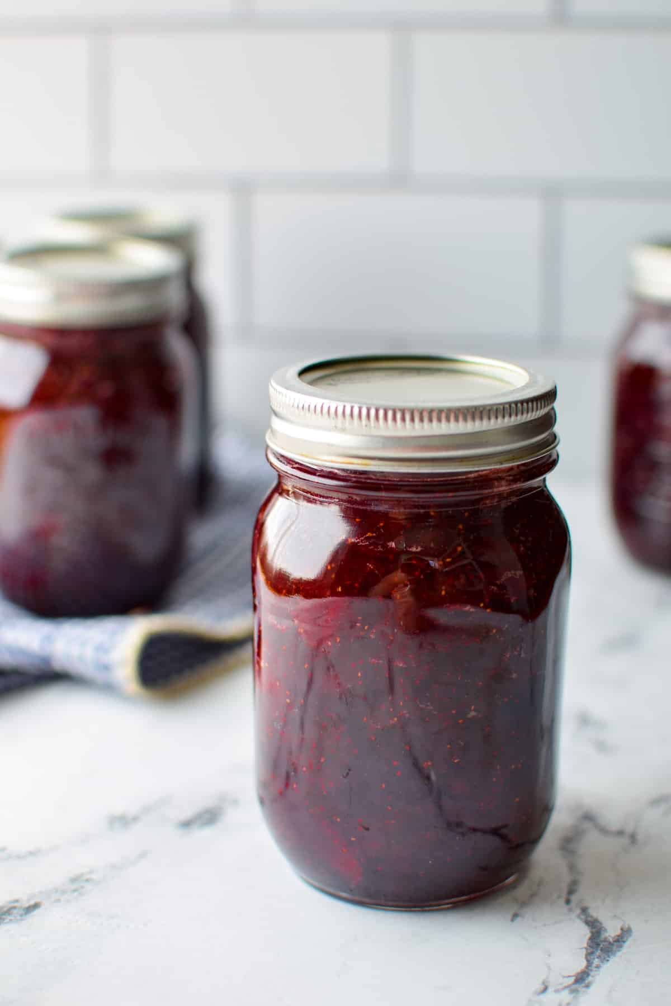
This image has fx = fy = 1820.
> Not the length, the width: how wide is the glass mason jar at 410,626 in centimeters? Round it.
Approximately 8cm
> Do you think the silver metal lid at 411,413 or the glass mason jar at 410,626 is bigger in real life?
The glass mason jar
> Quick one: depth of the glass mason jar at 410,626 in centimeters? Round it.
Approximately 44cm
